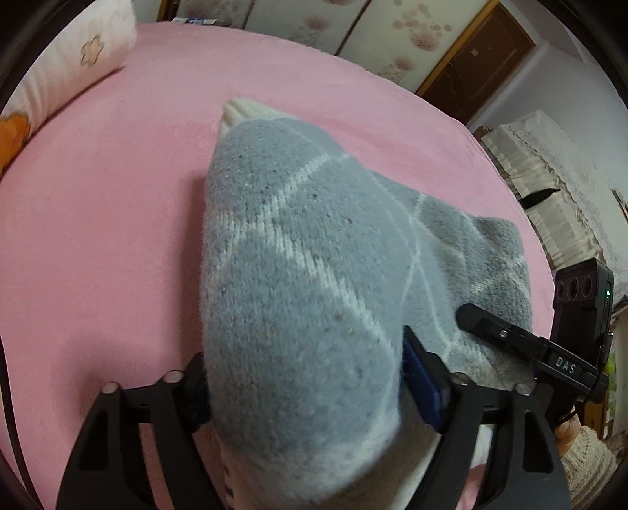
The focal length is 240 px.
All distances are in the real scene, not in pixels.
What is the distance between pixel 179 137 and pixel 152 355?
248 millimetres

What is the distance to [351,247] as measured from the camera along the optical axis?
0.09 m

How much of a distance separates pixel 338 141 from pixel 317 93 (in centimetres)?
21.5

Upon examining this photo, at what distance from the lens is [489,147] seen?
4.379ft

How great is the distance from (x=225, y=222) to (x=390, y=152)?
41.0cm

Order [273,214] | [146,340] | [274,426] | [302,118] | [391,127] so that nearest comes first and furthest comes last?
1. [274,426]
2. [273,214]
3. [146,340]
4. [302,118]
5. [391,127]

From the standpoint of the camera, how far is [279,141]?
12.2 centimetres

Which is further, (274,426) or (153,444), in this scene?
(153,444)

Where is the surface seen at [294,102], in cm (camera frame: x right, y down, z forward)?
(-3.5, -30.6, 37.7)

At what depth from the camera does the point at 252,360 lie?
0.07 meters

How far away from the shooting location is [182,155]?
0.22 meters

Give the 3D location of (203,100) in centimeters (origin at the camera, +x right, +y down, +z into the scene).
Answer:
(-17.5, -26.4, 28.8)

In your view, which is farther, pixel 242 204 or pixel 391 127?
pixel 391 127

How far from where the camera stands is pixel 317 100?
0.42 metres

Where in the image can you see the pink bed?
(98, 216)

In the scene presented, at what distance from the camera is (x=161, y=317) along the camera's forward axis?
147 millimetres

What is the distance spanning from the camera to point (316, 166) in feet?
0.38

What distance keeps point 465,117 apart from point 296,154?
3131 millimetres
